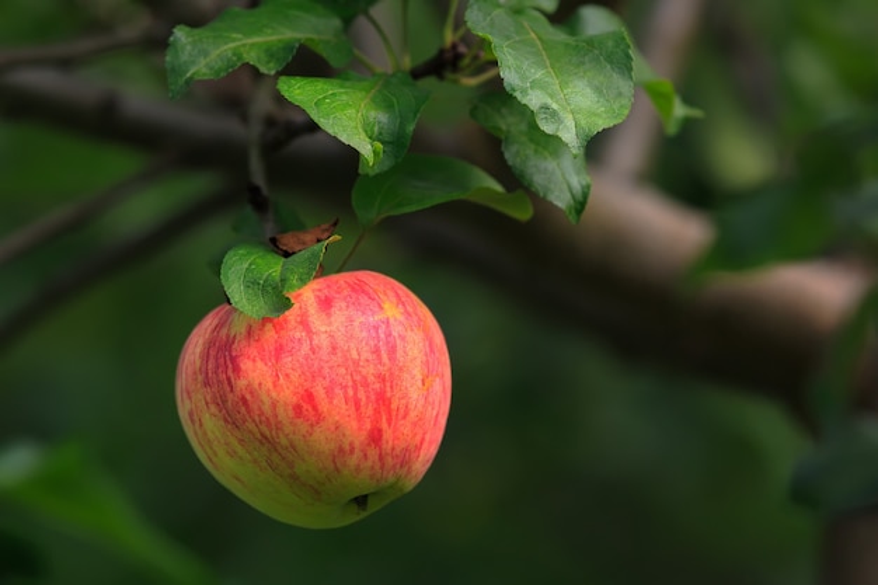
Where along the depth axis is the apple seen at (317,400), counting from the camera? A rough figure will do.
Answer: About 56 centimetres.
Would the dried brown leaf seen at (303,239) be more than 100 centimetres from the camera in this shot? Yes or no?
Answer: No.
What's the range from the camera to the green leaf seen at (431,190)? A rough figure will do.
Answer: About 60 centimetres.
What is the distance between the camera and the surface at (518,119)? A rough figure will do.
Answer: About 61 centimetres.
What distance separates the dried brown leaf seen at (303,239) from the apple seen at (317,400)? A rough figure will do.
Answer: About 5 centimetres.
How much distance separates the camera from the surface at (211,397)? A rough figure will do.
Answer: About 57 centimetres.
Estimate how far from the lens the surface at (293,340) is. A rough figure will do.
Answer: About 57 centimetres.
camera to the surface at (387,104) distance pls
A rough figure will do.
Answer: About 58 centimetres.
